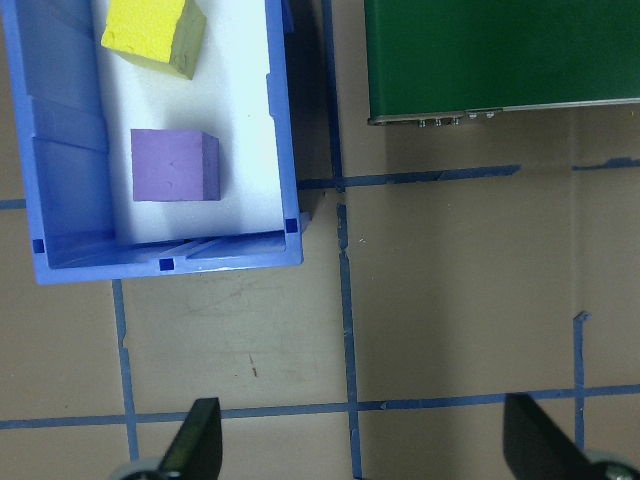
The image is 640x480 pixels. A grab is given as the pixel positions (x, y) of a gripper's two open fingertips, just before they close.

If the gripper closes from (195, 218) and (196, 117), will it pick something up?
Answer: Yes

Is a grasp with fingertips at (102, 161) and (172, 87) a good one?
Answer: No

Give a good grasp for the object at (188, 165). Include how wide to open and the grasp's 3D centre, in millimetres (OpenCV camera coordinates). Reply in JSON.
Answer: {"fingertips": [[143, 203], [215, 132]], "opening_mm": 90, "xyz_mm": [-128, -64, 410]}

